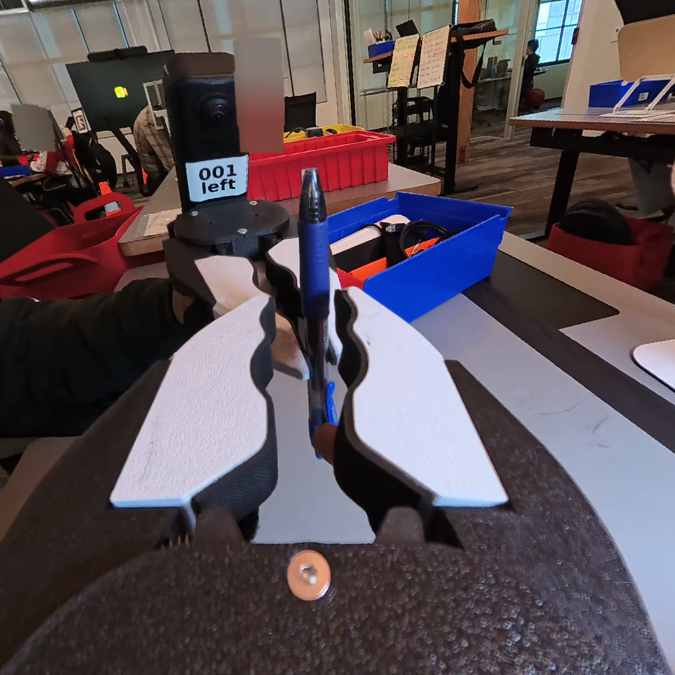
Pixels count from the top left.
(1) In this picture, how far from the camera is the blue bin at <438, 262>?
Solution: 0.453 metres.
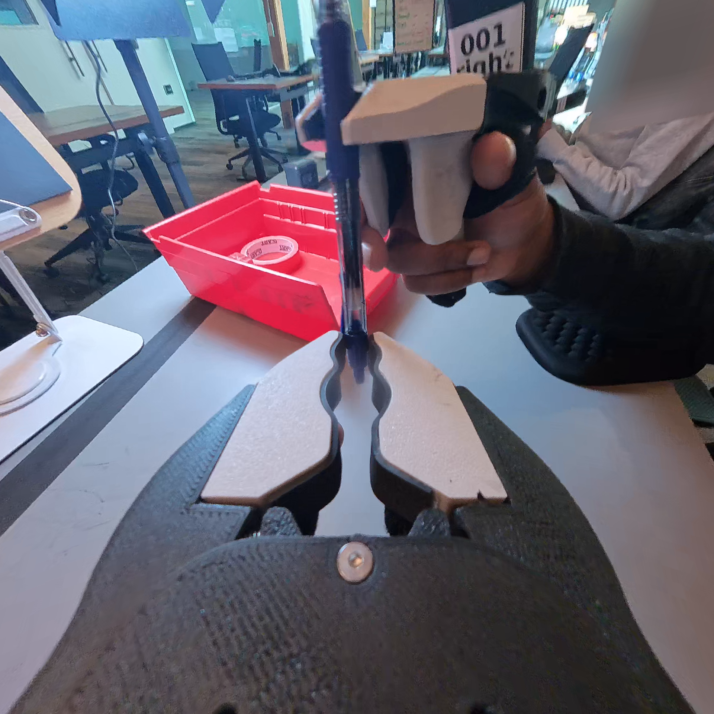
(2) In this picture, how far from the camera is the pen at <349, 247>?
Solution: 0.110 metres.
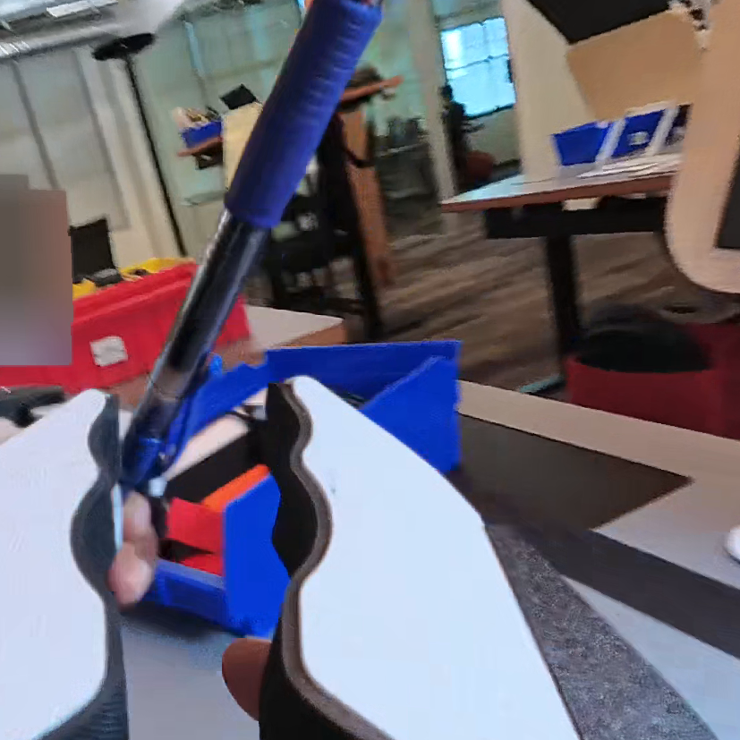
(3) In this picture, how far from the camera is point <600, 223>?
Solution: 2.140 metres.
